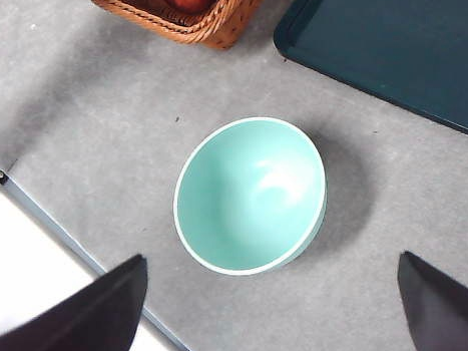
> the flat dark green rectangular tray at x=435, y=31 relative to the jaws, all three axes please
Give it in cm. Just the number. Count right and down and forward as positive.
(13.7, -3.4, 29.0)
